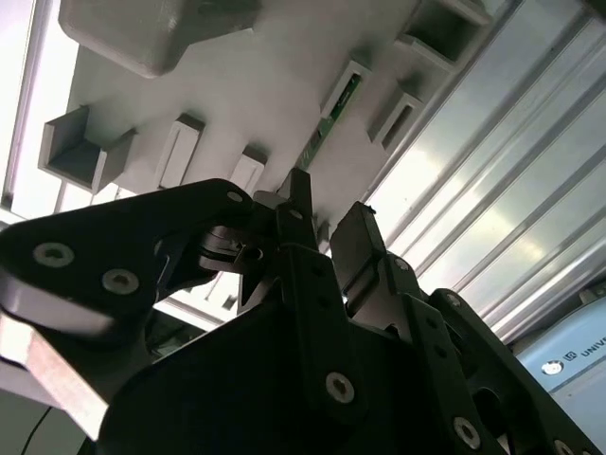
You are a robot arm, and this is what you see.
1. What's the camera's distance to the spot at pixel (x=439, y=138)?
About 25.4 cm.
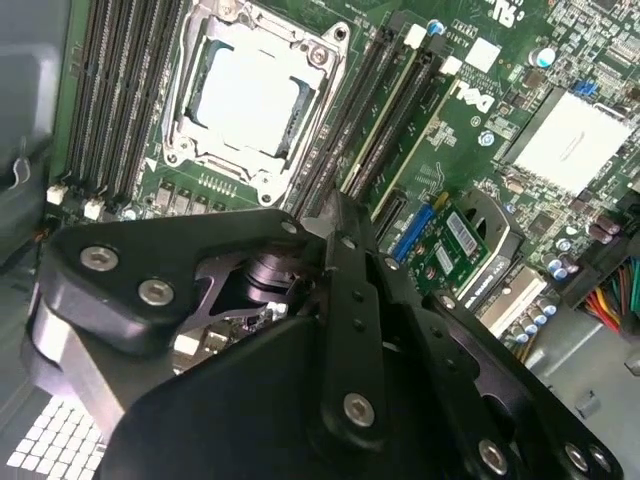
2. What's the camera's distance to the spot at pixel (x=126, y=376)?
About 6.8 cm.
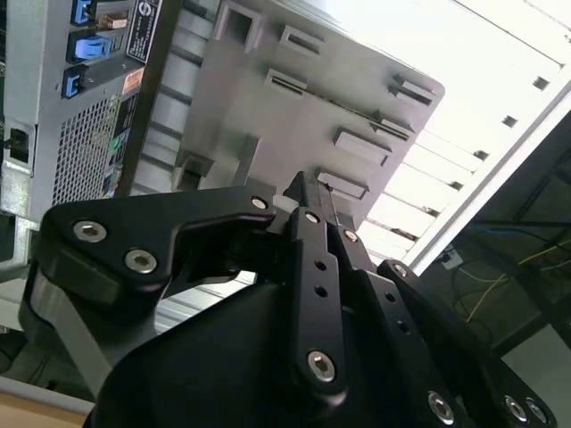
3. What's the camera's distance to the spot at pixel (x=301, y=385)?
About 6.1 cm.
